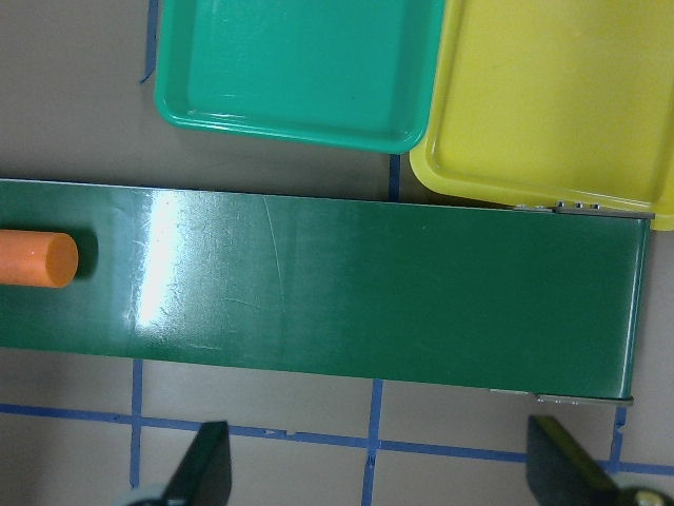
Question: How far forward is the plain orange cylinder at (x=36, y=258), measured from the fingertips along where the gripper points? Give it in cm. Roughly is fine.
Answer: 24 centimetres.

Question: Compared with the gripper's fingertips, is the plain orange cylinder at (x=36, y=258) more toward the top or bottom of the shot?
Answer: Top.

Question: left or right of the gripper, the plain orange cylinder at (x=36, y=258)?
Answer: Left!

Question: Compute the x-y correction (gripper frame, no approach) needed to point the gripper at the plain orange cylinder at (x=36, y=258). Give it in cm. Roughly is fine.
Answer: Left 26 centimetres / up 3 centimetres.

